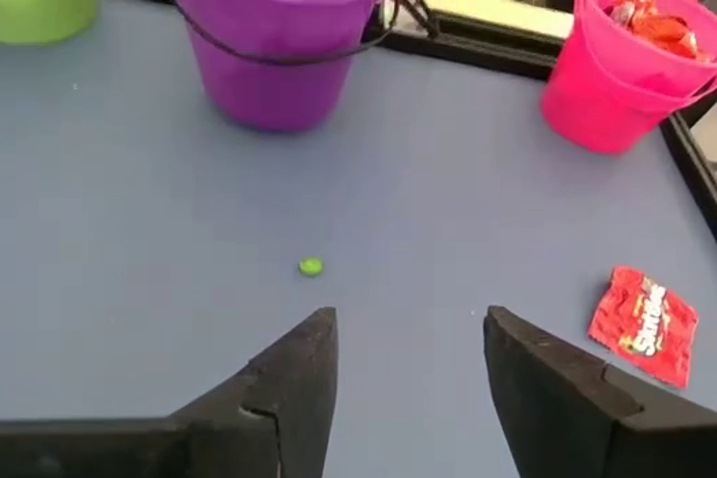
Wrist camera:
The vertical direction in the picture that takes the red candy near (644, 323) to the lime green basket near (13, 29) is up.
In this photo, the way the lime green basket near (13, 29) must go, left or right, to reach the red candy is right.
